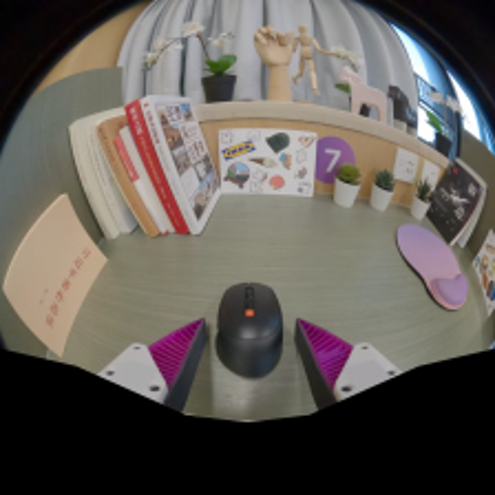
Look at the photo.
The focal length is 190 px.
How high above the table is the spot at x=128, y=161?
14.8 cm

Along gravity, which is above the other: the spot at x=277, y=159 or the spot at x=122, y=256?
The spot at x=277, y=159

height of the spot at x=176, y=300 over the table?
0.0 cm

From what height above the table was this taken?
20.1 cm

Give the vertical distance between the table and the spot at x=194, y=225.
2.3 cm

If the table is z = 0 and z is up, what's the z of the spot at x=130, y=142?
17.9 cm

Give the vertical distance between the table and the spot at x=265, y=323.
4.5 cm

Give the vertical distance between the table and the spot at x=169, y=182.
10.3 cm

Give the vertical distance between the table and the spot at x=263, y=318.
4.4 cm

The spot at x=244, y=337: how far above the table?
4.4 cm

